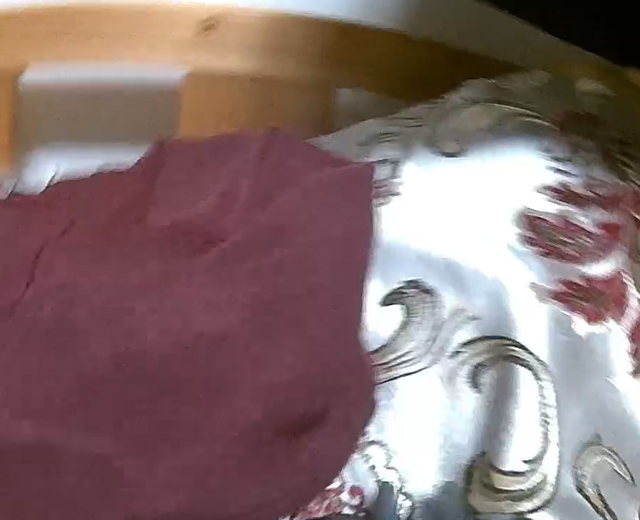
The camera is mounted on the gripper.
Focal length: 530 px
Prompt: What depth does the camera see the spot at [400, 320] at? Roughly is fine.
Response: 191 mm.

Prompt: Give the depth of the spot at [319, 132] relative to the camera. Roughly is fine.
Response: 403 mm.

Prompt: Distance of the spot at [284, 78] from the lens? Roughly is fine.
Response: 385 mm.

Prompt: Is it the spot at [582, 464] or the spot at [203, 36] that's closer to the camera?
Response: The spot at [582, 464].

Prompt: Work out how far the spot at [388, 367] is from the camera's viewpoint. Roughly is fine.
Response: 176 mm.

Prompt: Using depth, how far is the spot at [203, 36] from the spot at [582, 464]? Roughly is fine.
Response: 363 mm.

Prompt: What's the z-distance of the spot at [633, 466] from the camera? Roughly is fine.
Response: 145 mm.

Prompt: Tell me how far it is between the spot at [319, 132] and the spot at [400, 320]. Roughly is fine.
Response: 246 mm.

